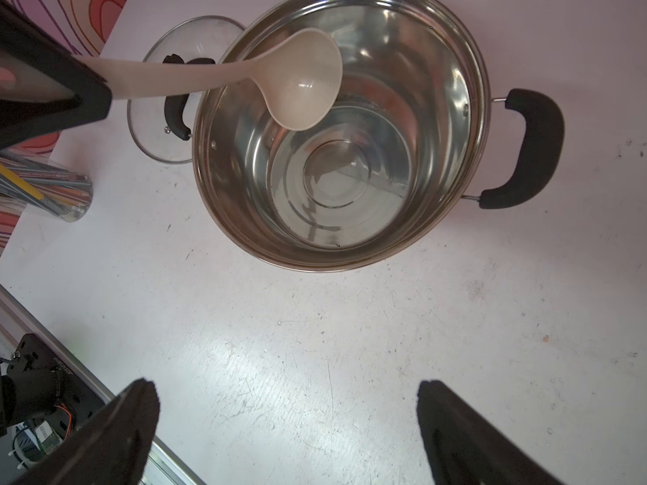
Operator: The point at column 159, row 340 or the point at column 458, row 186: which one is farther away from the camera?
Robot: The point at column 159, row 340.
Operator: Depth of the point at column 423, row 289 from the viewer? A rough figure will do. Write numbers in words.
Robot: Thirteen inches.
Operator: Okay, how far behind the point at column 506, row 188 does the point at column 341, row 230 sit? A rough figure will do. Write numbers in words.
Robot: Five inches.
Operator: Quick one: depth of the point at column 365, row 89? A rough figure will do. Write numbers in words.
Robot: Thirteen inches.
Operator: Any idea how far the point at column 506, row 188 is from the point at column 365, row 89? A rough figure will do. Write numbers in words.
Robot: Eight inches.
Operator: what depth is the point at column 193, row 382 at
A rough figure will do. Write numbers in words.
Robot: Fourteen inches.
